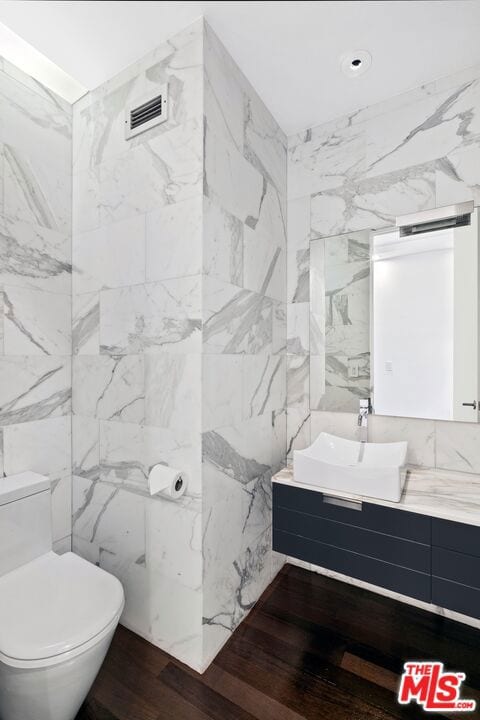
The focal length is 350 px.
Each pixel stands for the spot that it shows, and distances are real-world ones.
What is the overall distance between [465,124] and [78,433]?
8.07 ft

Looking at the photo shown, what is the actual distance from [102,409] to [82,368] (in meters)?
0.26

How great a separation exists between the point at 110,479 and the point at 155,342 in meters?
0.73

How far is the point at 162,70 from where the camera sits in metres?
1.49

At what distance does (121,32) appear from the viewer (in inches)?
56.6

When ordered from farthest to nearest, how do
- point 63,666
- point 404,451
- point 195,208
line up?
point 404,451
point 195,208
point 63,666

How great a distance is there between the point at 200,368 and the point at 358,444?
1.00 m

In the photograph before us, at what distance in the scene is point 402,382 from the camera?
5.98 feet

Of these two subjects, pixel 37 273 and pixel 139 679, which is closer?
pixel 139 679

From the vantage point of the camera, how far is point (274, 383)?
199cm

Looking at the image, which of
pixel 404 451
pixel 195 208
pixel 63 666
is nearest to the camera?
pixel 63 666

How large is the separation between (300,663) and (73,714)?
2.84 feet

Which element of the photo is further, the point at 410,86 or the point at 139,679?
the point at 410,86

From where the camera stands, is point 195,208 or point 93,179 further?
point 93,179

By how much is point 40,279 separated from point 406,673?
2377 millimetres

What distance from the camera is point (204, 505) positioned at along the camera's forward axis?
139cm

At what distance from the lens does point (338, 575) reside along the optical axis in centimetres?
198

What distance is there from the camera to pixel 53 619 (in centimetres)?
116

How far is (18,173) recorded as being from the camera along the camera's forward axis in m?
1.64

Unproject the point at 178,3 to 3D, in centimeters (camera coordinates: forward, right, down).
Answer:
(132, -23, -136)

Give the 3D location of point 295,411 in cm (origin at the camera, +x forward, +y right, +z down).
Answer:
(212, 34, 31)

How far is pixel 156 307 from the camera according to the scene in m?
1.50

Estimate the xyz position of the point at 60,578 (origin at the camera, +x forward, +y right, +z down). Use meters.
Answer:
(1.38, -0.72, 0.87)
